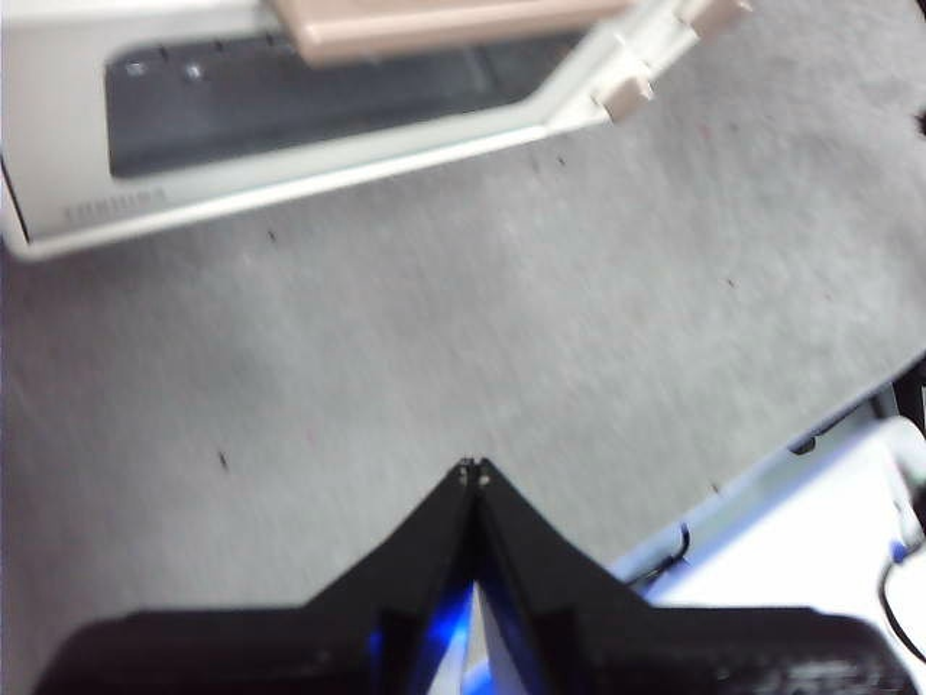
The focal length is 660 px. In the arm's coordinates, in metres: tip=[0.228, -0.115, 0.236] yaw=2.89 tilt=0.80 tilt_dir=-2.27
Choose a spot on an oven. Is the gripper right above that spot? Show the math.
Oven: pixel (87, 159)
Where the gripper would land: (285, 556)
Gap right in the picture: about -0.098 m
Gap up in the picture: about 0.131 m
Picture right, in the arm's axes = (cos(yaw), sin(yaw)) = (cos(2.89), sin(2.89)) = (-0.969, 0.249)
Picture up, in the arm's axes = (-sin(yaw), cos(yaw)) = (-0.249, -0.969)
Move = gap right * picture right + gap up * picture up = -0.098 * (-0.969, 0.249) + 0.131 * (-0.249, -0.969) = (0.062, -0.151) m
Goal = tip + move = (0.228, -0.115) + (0.062, -0.151) = (0.290, -0.266) m
Distance to move = sqrt(0.062^2 + (-0.151)^2) = 0.163 m
Lined up (within 0.02 m)? 0.163 >= 0.02, so no
